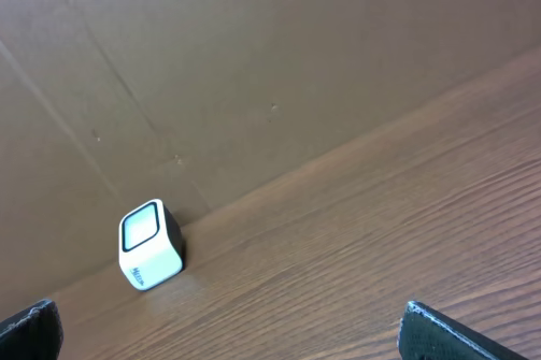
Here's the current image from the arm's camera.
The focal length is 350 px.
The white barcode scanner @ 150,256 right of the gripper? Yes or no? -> No
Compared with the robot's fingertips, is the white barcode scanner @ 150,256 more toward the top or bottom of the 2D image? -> Top
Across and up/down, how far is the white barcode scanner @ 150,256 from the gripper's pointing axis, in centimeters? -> Left by 12.1 centimeters, down by 23.4 centimeters
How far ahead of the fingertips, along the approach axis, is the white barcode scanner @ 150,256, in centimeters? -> 36.4 centimeters
